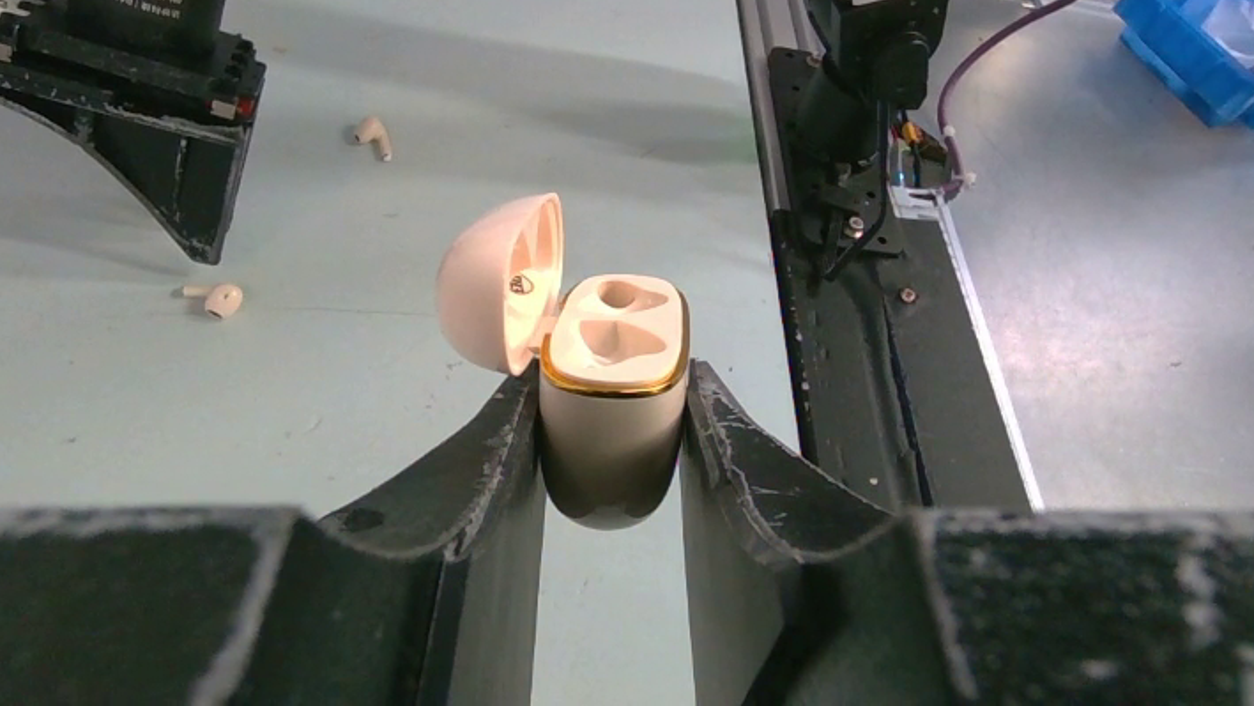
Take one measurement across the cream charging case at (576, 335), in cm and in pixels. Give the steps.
Actual size: about 5.0 cm
Endpoints: (494, 209), (670, 479)
Apparent size = sqrt((670 - 494)^2 + (479 - 209)^2) = 322 px
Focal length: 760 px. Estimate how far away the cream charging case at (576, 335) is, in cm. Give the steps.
Distance from the camera = focal length * actual size / apparent size = 760 * 5.0 / 322 = 11.8 cm
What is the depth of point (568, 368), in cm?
11.0
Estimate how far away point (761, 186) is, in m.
0.512
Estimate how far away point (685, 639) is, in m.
0.333
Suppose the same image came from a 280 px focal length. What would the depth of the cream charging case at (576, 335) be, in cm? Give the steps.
Distance from the camera = focal length * actual size / apparent size = 280 * 5.0 / 322 = 4.3 cm
